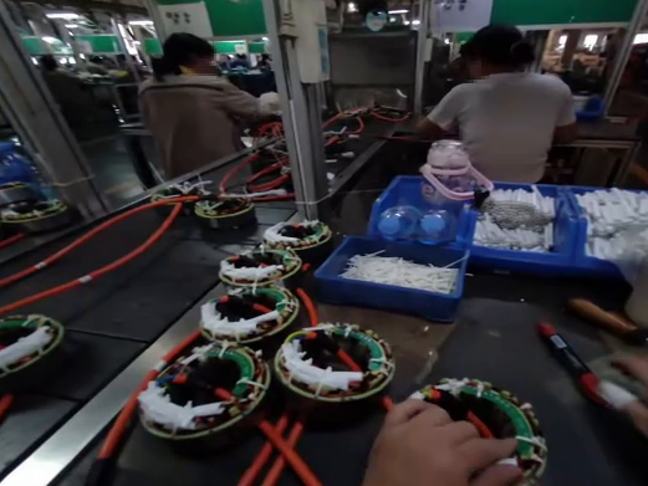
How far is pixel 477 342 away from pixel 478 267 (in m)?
0.17

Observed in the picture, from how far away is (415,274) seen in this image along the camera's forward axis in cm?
57.9

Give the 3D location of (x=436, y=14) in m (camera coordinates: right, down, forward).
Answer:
(0.507, -1.354, 1.670)

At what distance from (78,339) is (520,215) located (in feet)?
2.37

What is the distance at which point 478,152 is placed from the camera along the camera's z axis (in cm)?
129.9

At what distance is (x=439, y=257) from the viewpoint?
0.58m

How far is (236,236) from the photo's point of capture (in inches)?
32.73

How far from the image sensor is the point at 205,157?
68.61 inches

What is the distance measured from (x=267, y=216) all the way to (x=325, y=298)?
418mm

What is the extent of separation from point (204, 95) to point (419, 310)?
60.32 inches

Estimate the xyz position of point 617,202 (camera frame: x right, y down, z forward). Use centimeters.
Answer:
(47.8, -8.7, 58.7)

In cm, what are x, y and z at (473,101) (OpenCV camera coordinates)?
(49.2, -61.2, 121.7)

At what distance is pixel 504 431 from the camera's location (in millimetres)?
339

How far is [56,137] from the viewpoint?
2.796 feet

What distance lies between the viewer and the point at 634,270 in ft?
1.52

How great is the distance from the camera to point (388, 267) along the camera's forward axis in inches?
23.35

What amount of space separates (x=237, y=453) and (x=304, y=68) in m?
0.63
